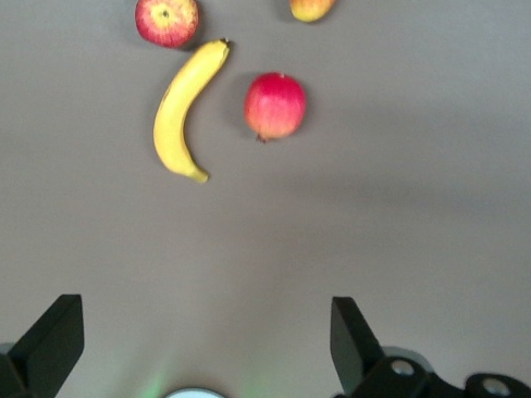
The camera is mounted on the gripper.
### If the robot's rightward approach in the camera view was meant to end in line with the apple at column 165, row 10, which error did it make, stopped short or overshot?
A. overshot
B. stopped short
A. overshot

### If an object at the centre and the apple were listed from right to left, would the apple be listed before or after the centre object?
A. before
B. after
B. after

